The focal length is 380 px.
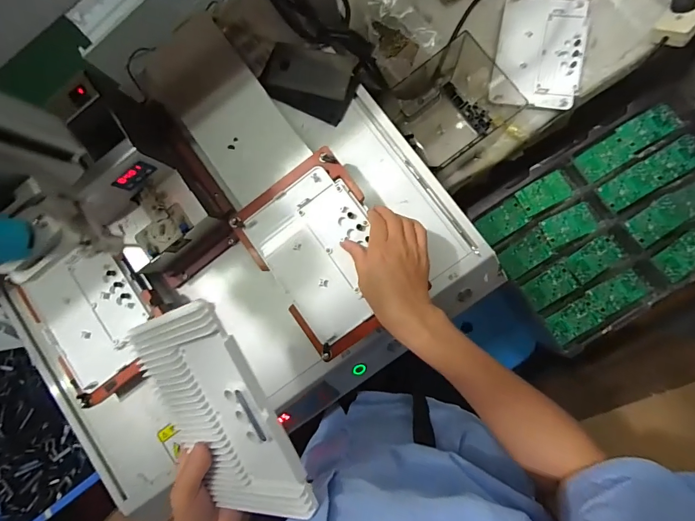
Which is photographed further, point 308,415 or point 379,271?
point 308,415

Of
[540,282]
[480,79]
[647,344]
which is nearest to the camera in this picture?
[480,79]

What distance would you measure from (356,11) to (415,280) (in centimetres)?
39.6

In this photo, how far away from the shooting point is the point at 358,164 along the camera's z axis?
52.7 centimetres

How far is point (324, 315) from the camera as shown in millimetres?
464

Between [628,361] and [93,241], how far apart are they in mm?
1233

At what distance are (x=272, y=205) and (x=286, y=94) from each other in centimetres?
17.9

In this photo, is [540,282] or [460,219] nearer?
[460,219]

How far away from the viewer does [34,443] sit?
0.664 meters

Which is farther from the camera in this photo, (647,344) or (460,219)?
(647,344)

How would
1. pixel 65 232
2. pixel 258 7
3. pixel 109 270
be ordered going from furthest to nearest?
pixel 258 7 > pixel 109 270 > pixel 65 232

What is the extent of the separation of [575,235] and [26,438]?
1.103 meters

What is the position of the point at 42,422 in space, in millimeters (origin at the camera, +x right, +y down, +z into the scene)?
(-549, 290, 673)

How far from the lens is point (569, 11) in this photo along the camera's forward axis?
0.614 metres

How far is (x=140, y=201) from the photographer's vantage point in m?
0.478

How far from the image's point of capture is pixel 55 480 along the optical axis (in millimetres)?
665

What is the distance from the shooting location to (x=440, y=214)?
1.685 ft

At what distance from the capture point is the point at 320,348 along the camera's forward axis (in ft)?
1.502

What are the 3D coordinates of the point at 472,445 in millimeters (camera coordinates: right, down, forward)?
(148, 219, 464)

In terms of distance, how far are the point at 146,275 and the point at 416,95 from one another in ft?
1.665

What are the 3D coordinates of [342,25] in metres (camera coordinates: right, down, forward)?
(-0.009, -0.342, 0.534)

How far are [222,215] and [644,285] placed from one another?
0.802 meters

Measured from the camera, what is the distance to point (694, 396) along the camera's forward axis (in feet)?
2.084
